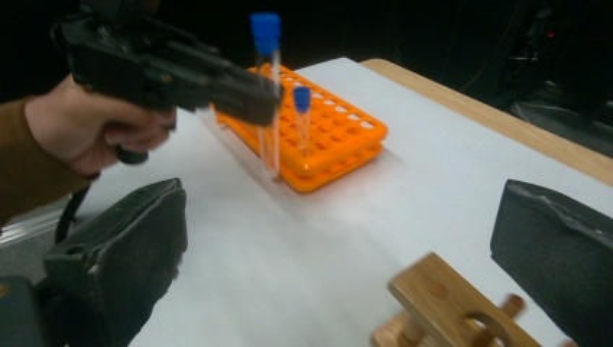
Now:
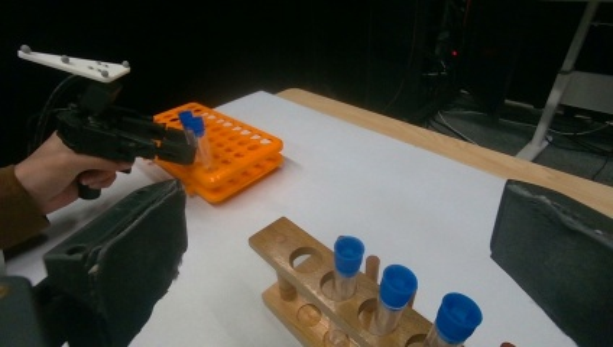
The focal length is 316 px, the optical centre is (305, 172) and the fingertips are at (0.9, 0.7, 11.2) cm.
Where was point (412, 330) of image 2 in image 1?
out of view
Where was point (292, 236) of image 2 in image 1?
[453, 289]
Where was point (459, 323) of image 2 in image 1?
out of view
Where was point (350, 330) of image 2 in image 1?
out of view
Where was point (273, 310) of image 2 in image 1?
out of view
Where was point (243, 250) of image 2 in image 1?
[338, 261]
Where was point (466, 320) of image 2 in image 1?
out of view
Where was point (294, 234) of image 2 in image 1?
[455, 287]
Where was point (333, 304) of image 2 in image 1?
out of view
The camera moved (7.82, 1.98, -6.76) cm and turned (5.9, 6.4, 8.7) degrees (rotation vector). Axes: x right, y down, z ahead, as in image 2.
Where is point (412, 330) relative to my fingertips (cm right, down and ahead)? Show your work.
Same point in image 1: out of view, so can't triangulate
Depth ≈ 16.9 cm
Right of the camera = (x - centre x) * depth / focal length = (412 - 305) * 16.9 / 316 = 5.7 cm
Down from the camera = (y - centre y) * depth / focal length = (330 - 172) * 16.9 / 316 = 8.4 cm
From the fingertips = (right, down, depth) - fingertips = (5.7, 8.4, 16.9) - (0.9, 0.7, 11.2) = (4.8, 7.7, 5.7) cm
Would the fingertips close on that exact spot? no
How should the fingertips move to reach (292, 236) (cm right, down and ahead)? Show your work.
Same point in image 1: (453, 289)
Lens distortion: small
With the camera's turn undone = (453, 289) rotated by (-5.9, -6.4, -8.7) degrees = (435, 299)
Shift in x = 435 - 292 = 143 px
Pixels from centre = 435 - 305 = 130 px
Depth = (focal length * move right - pixels from centre * move ahead) / shift = (316 * 7.82 - 130 * (-6.76)) / 143 = (2471.12 - (-878.8)) / 143 = 3349.92 / 143 = 23.4 cm
Right of the camera = (x - centre x) * depth / focal length = (292 - 305) * 23.4 / 316 = -1.0 cm
Down from the camera = (y - centre y) * depth / focal length = (236 - 172) * 23.4 / 316 = 4.7 cm
From the fingertips = (right, down, depth) - fingertips = (-1.0, 4.7, 23.4) - (0.9, 0.7, 11.2) = (-1.9, 4.0, 12.2) cm
Would the fingertips close on that exact spot? no
